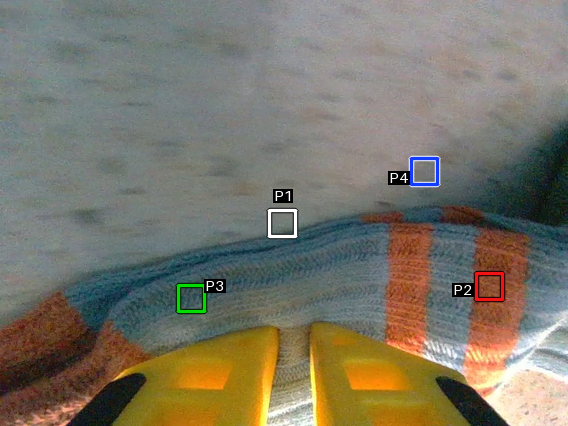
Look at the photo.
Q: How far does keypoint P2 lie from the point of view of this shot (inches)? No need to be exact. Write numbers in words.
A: three inches
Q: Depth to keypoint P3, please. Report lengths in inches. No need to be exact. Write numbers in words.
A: three inches
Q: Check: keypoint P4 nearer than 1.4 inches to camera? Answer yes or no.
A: no
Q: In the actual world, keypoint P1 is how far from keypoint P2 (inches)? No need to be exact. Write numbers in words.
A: two inches
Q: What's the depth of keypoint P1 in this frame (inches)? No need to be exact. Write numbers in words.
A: three inches
